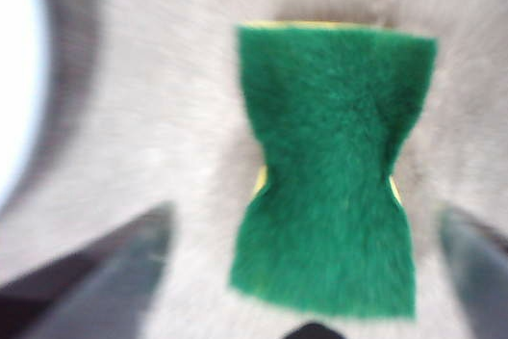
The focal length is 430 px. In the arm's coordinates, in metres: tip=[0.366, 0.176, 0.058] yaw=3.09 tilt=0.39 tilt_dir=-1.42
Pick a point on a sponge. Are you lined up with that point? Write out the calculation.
Sponge: at (334, 91)
Going straight down, the gripper lands at: (310, 202)
Error right in the image ≈ 0.008 m
Error up in the image ≈ 0.038 m
Image right, in the arm's axes = (cos(yaw), sin(yaw)) = (cos(3.09), sin(3.09)) = (-0.999, 0.052)
Image up, in the arm's axes = (-sin(yaw), cos(yaw)) = (-0.052, -0.999)
Move = error right × image right + error up × image up = 0.008 × (-0.999, 0.052) + 0.038 × (-0.052, -0.999) = (-0.010, -0.038) m
Goal = tip + move = (0.366, 0.176) + (-0.010, -0.038) = (0.356, 0.138) m
Distance to move = √((-0.010)² + (-0.038)²) = 0.039 m
Lined up (within 0.02 m)? 0.039 ≥ 0.02, so no
